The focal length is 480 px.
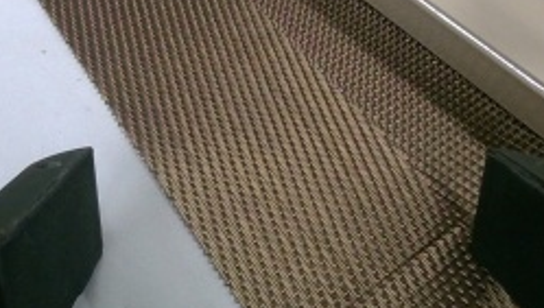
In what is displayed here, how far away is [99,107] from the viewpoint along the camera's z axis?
0.115m

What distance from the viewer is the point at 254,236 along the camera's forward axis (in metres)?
0.103

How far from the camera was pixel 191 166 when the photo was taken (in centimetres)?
10.9

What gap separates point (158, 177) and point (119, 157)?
11 millimetres

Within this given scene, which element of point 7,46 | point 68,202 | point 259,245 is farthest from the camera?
point 7,46

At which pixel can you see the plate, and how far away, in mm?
(461, 5), 132 mm

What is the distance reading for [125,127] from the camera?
113 mm

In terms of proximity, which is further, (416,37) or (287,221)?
(416,37)

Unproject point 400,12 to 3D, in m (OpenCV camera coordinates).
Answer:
(0.033, -0.036, 0.122)

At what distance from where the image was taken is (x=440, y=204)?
0.354 ft

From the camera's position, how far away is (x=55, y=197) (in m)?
0.072

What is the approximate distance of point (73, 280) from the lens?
77mm

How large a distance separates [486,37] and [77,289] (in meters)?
0.115

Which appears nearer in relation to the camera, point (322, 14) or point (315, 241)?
point (315, 241)

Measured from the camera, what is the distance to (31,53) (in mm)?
122

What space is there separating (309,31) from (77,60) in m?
0.062

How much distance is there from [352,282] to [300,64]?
57 millimetres

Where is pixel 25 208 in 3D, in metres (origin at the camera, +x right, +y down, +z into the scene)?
(-0.035, 0.008, 0.065)
